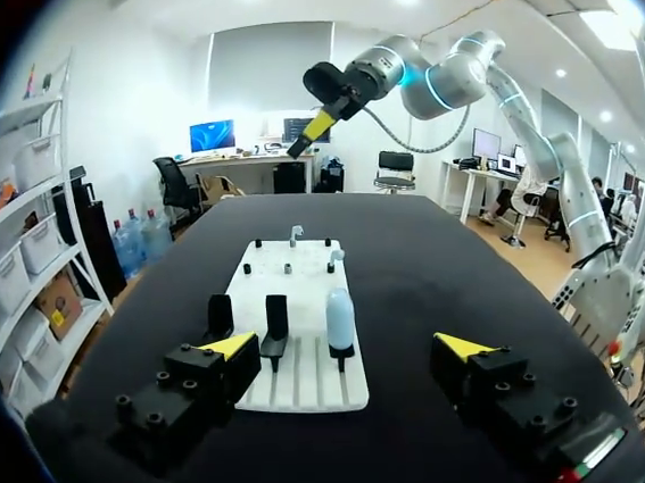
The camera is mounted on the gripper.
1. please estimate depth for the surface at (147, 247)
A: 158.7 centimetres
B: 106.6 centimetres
A
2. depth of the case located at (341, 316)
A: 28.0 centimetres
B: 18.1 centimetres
B
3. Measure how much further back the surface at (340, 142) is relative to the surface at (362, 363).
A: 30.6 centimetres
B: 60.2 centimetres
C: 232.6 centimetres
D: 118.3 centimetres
C
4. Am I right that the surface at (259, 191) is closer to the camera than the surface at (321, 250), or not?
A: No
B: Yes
A
